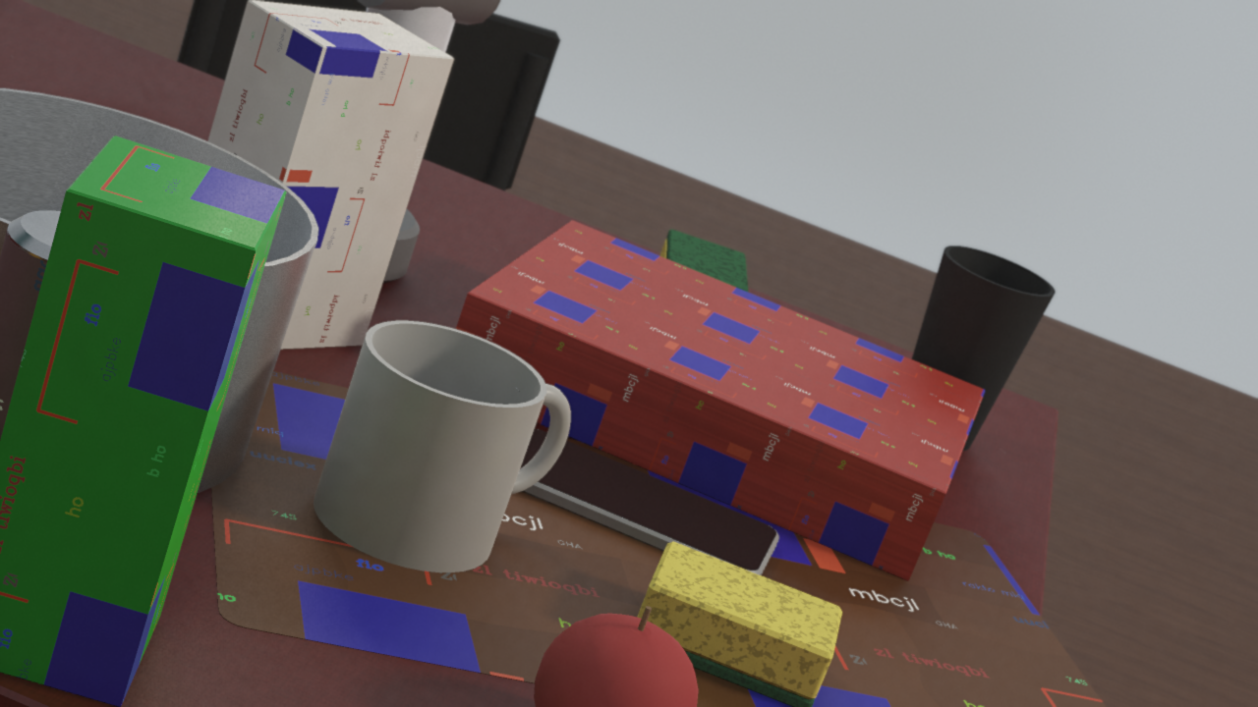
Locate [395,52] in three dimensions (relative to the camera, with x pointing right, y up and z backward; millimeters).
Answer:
(-120, 155, -1140)

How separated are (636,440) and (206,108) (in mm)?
507

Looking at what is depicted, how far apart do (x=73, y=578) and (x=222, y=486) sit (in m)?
0.214

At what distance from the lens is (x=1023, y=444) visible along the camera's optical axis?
1458 mm

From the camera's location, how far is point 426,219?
147.5cm

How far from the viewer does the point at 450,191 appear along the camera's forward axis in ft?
5.090

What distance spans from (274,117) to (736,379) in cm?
28.8

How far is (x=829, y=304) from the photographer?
505.3 centimetres

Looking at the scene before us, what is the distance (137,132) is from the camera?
1087mm

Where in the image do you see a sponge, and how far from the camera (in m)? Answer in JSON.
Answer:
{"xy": [743, 625], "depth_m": 0.989}

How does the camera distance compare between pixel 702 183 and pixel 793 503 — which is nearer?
pixel 793 503

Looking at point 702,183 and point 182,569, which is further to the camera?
point 702,183

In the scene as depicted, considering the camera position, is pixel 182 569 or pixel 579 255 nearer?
pixel 182 569

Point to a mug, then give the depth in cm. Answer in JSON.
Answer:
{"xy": [433, 446], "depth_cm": 97.6}

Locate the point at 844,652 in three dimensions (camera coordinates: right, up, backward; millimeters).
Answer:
(104, -145, -1068)

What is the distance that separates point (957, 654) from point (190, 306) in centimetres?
50.0

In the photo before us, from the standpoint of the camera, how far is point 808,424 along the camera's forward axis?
118.3cm

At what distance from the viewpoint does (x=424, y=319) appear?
1.298m

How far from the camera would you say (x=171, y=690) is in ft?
2.749
